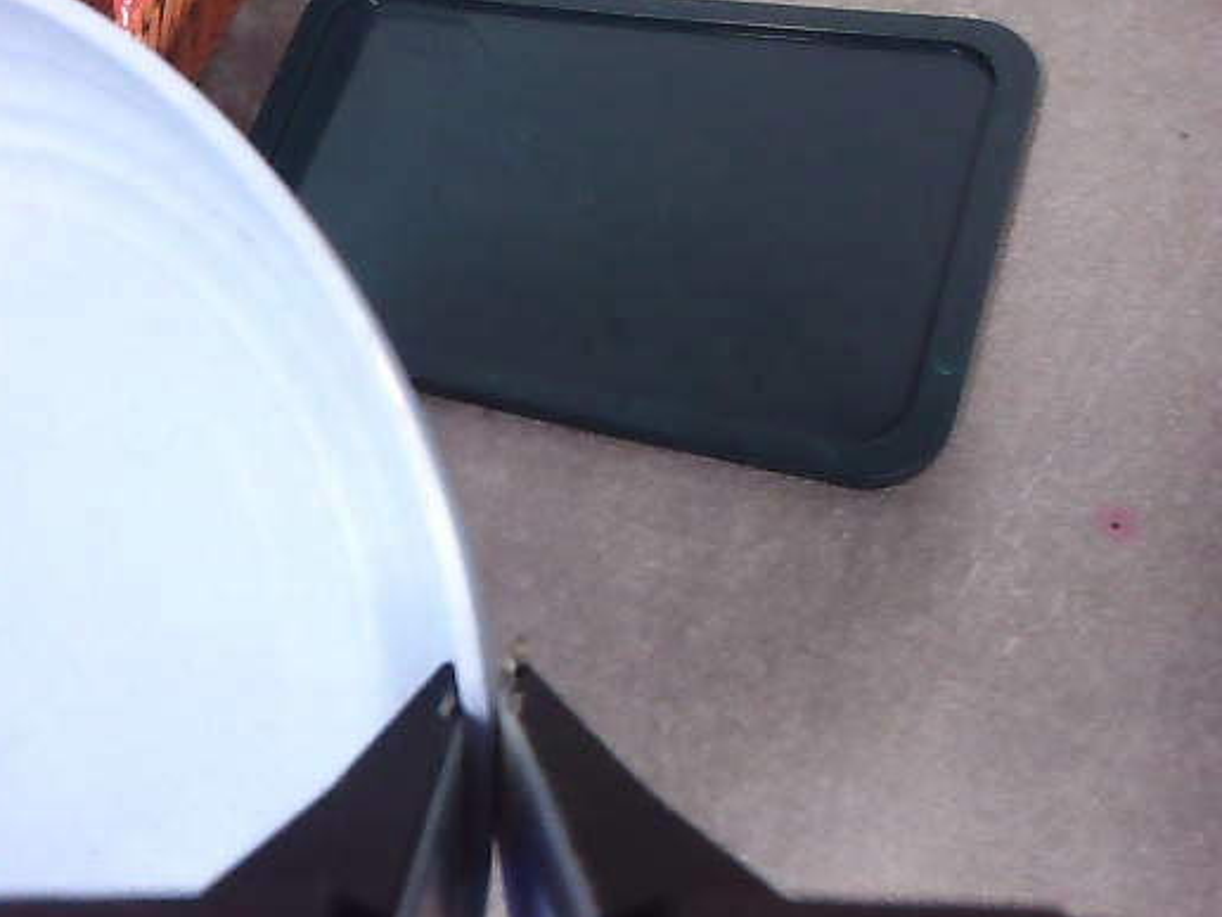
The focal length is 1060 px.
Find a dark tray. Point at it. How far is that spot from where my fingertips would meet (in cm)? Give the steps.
Where the fingertips would meet: pixel (482, 691), depth ≈ 13.4 cm
Dark tray: pixel (692, 226), depth ≈ 35.1 cm
Forward = object depth − fingertip depth = 35.1 − 13.4 = 21.7 cm
Right of the fingertips ≈ 6.9 cm
Down from the fingertips ≈ -11.1 cm
Distance = √(forward² + right² + down²) = √(21.7² + 6.9² + (-11.1)²) = 25.3 cm
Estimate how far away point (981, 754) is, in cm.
28.5
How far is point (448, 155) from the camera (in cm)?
38.5
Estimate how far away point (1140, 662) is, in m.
0.282
